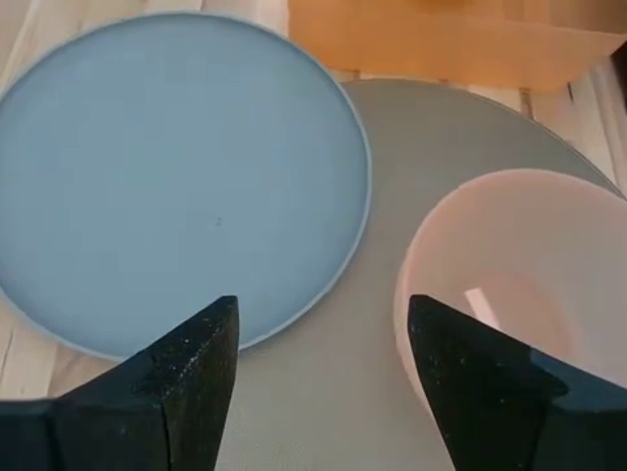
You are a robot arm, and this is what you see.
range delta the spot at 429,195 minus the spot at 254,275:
4.8 cm
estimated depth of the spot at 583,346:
27.6 cm
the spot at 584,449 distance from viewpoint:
5.4 cm
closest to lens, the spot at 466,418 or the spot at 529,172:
the spot at 466,418
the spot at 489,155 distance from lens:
34.1 cm
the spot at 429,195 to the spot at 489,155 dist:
6.6 cm
